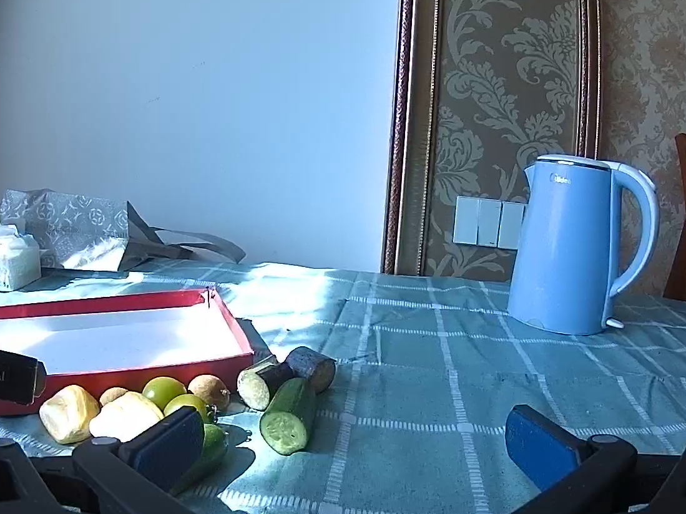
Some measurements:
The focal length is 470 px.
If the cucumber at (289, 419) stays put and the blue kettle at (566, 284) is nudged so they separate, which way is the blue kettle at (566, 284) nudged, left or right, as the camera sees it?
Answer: right
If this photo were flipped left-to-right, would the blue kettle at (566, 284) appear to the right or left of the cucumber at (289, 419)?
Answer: left
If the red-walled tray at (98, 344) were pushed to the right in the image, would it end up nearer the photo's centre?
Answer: yes
